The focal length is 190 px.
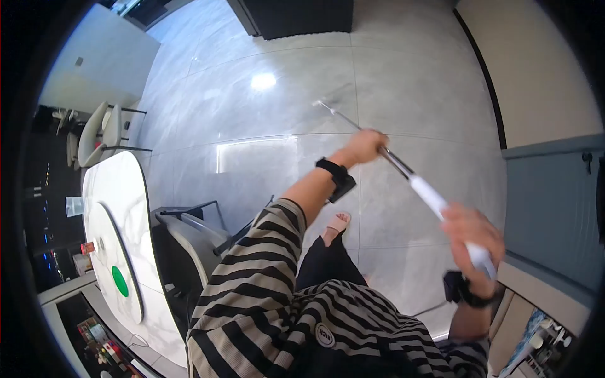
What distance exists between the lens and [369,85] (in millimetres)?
1110

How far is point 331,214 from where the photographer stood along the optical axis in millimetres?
1204

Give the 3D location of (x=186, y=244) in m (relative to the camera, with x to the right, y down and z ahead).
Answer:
(-0.445, 0.149, 0.541)

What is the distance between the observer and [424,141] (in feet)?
3.738

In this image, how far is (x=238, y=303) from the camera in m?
0.156

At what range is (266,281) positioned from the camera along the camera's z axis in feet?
0.611

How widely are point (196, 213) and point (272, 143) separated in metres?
0.776

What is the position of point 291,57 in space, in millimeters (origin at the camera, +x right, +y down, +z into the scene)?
(-188, -1059, 1143)

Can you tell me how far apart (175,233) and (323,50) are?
145.9cm

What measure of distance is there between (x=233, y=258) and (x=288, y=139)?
107.8 centimetres

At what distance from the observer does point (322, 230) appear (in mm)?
1204

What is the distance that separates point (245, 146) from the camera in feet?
3.991

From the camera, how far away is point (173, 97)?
1209 mm

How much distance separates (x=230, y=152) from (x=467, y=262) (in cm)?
138.6

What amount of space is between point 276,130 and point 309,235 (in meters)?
0.721

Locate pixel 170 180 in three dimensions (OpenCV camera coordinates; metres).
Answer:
(-1.238, -0.172, 1.290)

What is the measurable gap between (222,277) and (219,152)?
1275 millimetres

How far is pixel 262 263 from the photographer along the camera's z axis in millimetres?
211
